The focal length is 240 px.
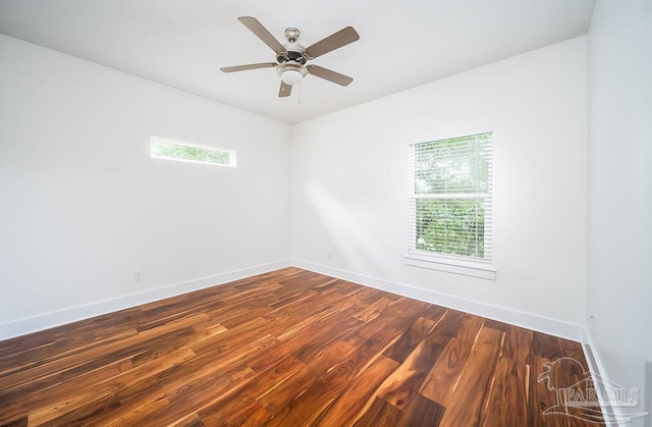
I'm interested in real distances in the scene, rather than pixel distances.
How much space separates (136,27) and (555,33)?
145 inches

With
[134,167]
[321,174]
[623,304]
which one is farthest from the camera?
[321,174]

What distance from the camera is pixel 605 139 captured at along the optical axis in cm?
161

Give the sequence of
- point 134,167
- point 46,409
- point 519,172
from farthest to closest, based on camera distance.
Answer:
point 134,167 > point 519,172 > point 46,409

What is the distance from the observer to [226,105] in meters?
3.74

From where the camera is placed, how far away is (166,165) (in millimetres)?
3199

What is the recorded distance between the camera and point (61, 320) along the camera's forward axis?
249 centimetres

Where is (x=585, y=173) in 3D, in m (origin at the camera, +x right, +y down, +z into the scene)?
(2.32, -0.36, 2.14)

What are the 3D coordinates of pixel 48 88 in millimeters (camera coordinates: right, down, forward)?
(-2805, -1266, 2408)

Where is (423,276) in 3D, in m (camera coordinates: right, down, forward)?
(1.27, 0.82, 3.11)

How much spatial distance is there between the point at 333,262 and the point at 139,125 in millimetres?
3340

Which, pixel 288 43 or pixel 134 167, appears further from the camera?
pixel 134 167

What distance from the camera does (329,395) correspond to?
1.57 m

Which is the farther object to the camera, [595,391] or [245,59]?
[245,59]

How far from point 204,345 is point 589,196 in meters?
3.61

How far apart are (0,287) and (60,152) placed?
138cm

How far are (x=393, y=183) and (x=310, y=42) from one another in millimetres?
1987

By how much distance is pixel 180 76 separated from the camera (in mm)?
2930

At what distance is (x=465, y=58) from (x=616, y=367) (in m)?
2.75

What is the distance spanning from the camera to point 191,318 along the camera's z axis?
104 inches

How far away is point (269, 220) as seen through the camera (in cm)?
444

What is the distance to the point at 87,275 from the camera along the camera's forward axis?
264 centimetres

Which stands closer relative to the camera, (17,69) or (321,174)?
(17,69)
